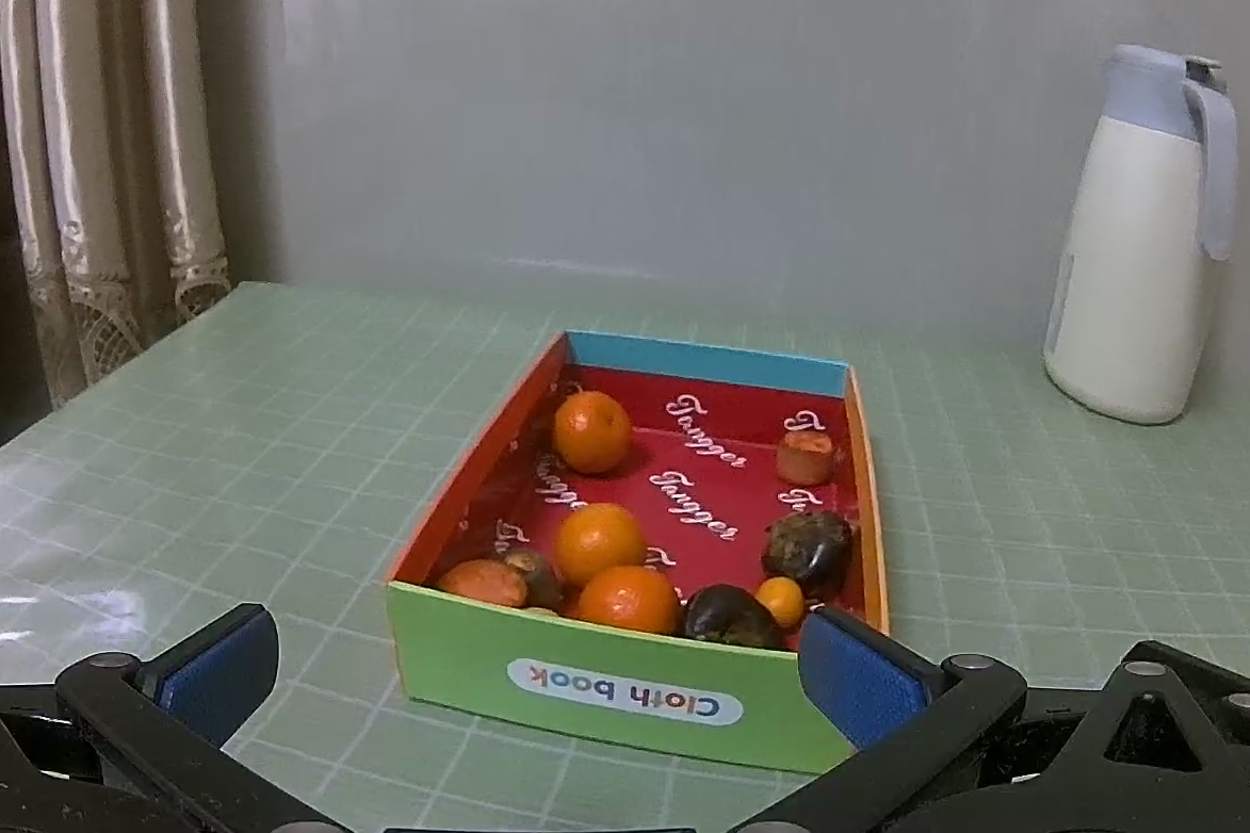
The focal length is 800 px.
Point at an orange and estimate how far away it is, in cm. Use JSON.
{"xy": [591, 427], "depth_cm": 39.2}
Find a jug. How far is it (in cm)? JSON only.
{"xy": [1154, 206], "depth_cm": 38.4}
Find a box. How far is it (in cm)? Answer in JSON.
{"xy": [710, 412], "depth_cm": 43.3}
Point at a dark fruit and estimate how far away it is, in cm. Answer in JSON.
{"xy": [810, 548], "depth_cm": 30.7}
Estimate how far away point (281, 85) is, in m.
0.665
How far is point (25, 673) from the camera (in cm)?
26.4
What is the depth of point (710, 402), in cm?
43.1
